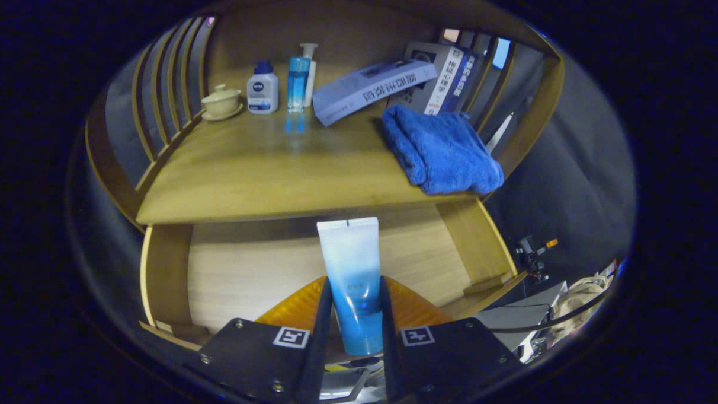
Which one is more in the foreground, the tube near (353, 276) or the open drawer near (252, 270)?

tube

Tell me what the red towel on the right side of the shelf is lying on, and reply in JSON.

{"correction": "The towel is blue, not red", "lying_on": "the wooden shelf surface"}

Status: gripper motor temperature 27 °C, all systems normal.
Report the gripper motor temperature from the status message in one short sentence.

The gripper motor temperature is 27 °C.

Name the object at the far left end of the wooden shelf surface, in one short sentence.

It is a pale lidded cup sitting on a saucer.

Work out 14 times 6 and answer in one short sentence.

14 times 6 is 84.

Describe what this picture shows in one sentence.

A gripper holds a blue and white tube in front of a wooden piece of furniture with an open drawer, with bottles, a lidded cup, books or boxes and a blue towel on top.

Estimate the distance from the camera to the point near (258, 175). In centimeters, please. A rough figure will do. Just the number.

21

